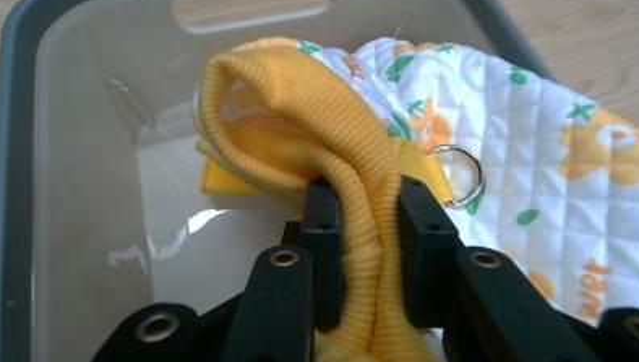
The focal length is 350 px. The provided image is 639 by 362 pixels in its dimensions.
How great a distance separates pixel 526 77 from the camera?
0.131 metres

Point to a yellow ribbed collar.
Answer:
[310,127]

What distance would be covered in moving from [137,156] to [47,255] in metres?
0.094

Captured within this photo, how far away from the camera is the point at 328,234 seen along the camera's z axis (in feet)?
0.251

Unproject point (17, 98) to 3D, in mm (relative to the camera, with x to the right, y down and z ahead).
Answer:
(-106, -29, 126)

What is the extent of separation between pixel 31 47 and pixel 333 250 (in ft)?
0.482

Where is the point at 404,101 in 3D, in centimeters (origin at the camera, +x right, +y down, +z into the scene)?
(4.0, -3.7, 16.3)

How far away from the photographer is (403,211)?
8.7 cm

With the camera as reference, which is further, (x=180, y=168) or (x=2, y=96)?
(x=180, y=168)

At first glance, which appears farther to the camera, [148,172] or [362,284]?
[148,172]

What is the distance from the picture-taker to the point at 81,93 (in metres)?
0.161

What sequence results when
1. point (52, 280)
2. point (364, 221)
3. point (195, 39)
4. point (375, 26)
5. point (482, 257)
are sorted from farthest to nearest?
point (375, 26) → point (195, 39) → point (52, 280) → point (364, 221) → point (482, 257)

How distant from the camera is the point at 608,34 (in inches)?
10.89

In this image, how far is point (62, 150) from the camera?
141mm

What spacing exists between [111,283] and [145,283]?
0.028 m

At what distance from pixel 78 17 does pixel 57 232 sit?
0.092m

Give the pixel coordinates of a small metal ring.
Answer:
[459, 174]

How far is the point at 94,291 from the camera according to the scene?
0.454 feet

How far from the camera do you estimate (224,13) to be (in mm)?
181
